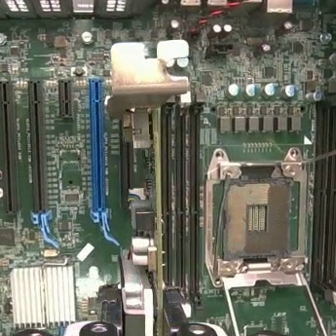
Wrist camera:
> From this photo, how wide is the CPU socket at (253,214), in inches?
3.0 inches
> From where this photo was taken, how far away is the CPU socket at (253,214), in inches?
11.0 inches
